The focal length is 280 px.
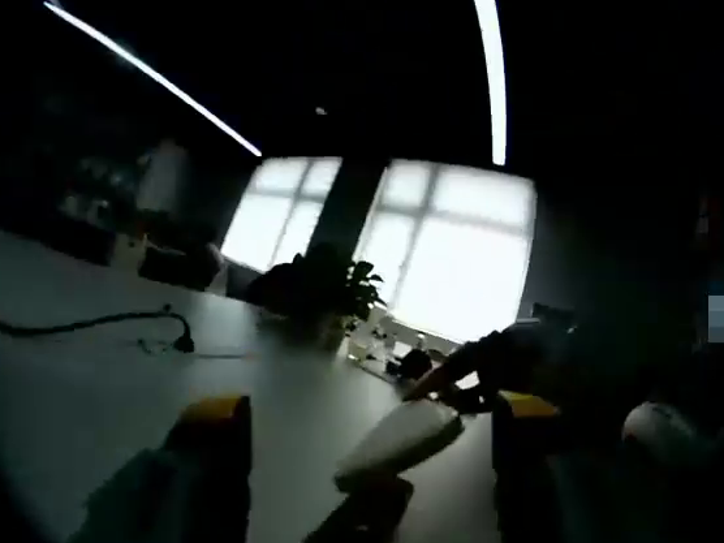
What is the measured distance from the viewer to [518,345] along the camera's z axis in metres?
0.23

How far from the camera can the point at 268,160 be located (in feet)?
12.72

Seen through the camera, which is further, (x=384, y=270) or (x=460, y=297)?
(x=384, y=270)

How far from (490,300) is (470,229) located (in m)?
0.73

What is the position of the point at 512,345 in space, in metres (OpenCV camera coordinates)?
(0.151, 0.074, 0.236)

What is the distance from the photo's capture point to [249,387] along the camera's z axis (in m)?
0.38

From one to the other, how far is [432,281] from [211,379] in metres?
2.41

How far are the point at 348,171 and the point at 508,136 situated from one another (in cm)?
193.2

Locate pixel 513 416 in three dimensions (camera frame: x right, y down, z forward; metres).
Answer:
(0.052, 0.050, 0.074)

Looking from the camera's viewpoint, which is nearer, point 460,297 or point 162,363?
point 162,363

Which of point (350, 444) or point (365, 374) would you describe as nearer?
point (350, 444)

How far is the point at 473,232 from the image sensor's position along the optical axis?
2.54 metres

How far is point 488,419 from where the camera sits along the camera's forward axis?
22.93 inches

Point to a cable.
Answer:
(80, 322)

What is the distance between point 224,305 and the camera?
0.98 metres

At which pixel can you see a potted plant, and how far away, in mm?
(340, 288), 1026 mm

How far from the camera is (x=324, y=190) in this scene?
3278mm

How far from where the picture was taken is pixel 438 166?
2832 millimetres

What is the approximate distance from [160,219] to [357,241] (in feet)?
7.28
